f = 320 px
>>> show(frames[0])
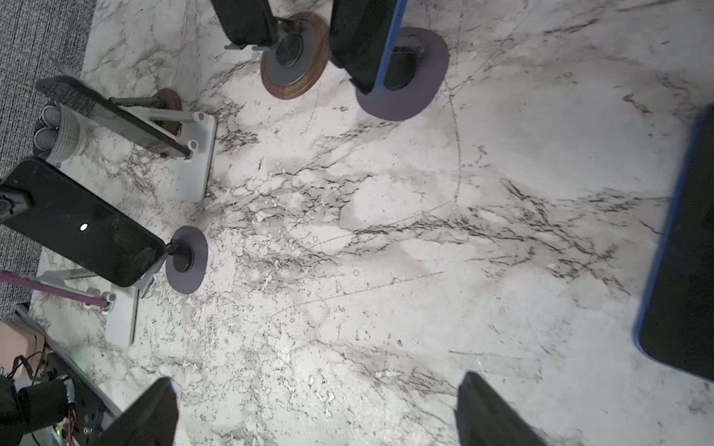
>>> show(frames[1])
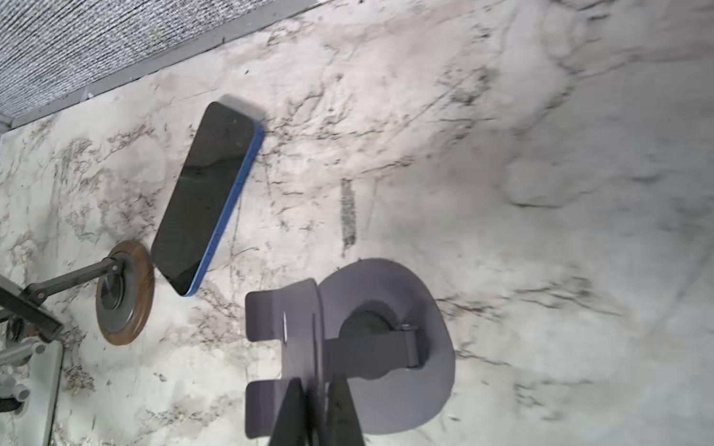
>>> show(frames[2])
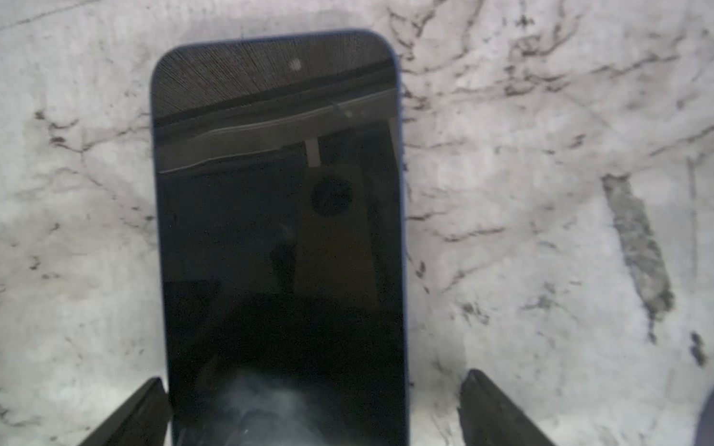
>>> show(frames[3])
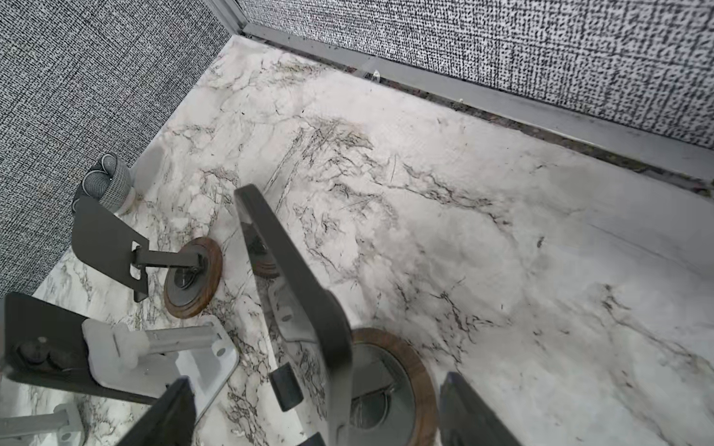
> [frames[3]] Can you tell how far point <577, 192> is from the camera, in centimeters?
Approximately 24.8 cm.
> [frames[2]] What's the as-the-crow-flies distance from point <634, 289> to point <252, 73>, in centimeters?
12.4 cm
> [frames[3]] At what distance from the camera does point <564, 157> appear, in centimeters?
Around 25.9 cm.
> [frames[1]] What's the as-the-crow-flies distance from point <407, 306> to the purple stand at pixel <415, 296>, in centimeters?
Close to 0.6 cm.
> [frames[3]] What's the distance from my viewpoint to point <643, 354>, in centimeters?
Looks like 20.4 cm.
